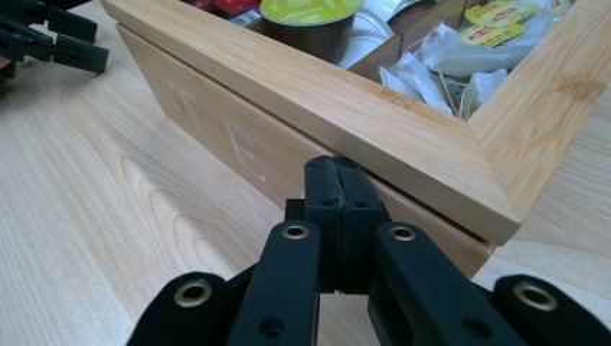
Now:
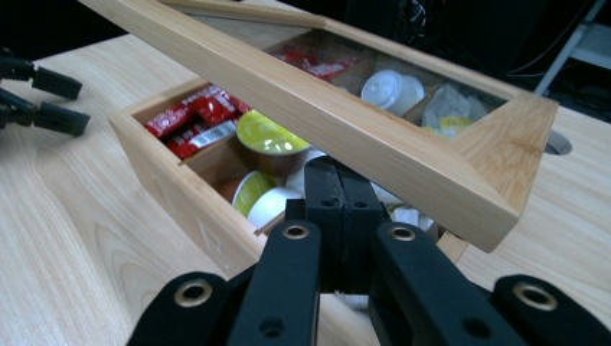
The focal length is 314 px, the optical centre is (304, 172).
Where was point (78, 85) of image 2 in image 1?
[93, 25]
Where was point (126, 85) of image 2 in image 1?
hidden
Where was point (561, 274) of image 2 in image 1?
out of view
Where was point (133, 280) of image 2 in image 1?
[163, 205]
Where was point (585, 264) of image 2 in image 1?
out of view
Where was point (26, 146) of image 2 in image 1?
[50, 90]
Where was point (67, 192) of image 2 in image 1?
[91, 128]
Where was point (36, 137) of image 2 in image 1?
[58, 81]
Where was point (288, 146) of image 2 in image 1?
[326, 15]
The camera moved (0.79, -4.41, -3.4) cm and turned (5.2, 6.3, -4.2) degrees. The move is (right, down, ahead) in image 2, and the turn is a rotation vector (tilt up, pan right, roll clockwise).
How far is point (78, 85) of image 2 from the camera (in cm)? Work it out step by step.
In image 1: (93, 25)
Lens distortion: small
Without the rotation = (93, 25) rotated by (-5.2, -6.3, 4.2) degrees = (60, 31)
Disparity in y = 31 − 85 = -54 px
Pixels from centre = 31 − 172 = -141 px
Depth = (focal length × move down − pixels from centre × move ahead) ÷ disparity = (314 × (-4.41) − (-141) × (-3.4)) ÷ (-54) = (-1384.74 − 479.4) ÷ (-54) = -1864.14 ÷ (-54) = 34.5 cm
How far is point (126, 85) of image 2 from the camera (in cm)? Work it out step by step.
In image 1: hidden, so can't triangulate
Estimated depth ≈ 38.4 cm
